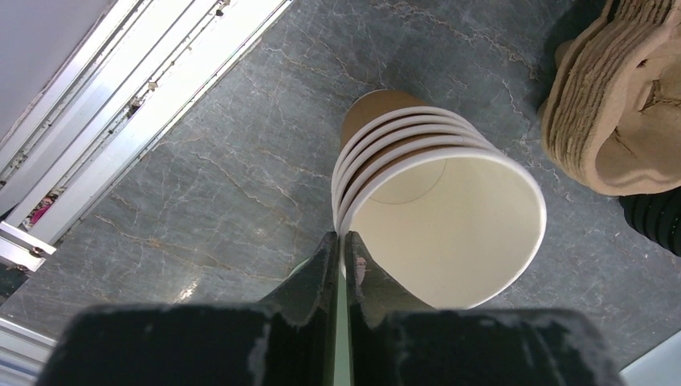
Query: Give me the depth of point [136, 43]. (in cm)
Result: 24.4 cm
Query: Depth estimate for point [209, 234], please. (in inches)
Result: 12.1 in
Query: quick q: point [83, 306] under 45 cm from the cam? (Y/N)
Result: Y
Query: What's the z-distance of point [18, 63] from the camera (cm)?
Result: 25.2 cm
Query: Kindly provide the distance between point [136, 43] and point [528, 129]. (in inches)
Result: 12.1 in
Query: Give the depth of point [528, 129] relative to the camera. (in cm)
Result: 28.5 cm
